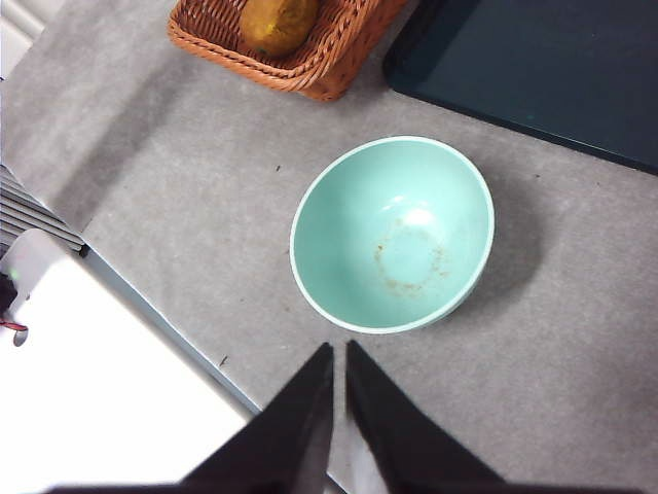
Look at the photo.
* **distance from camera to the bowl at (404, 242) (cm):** 31.2
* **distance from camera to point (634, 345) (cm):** 24.4
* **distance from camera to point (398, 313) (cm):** 28.4
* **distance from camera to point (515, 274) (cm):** 28.0
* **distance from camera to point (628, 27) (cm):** 30.2
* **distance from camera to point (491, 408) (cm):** 26.0
